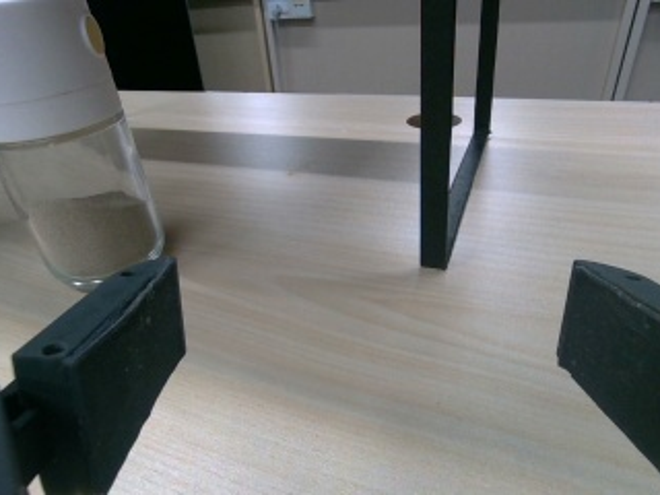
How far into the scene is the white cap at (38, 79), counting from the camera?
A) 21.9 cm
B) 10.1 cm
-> A) 21.9 cm
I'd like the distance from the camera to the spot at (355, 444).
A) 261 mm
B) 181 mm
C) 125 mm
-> B) 181 mm
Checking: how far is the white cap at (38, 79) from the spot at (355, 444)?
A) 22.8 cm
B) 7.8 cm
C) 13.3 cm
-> A) 22.8 cm
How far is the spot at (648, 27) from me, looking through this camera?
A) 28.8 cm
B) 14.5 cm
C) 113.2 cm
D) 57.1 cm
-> C) 113.2 cm
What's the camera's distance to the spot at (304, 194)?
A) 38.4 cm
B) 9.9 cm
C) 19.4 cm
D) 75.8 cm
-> A) 38.4 cm
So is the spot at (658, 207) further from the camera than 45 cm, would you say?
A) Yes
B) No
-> B) No
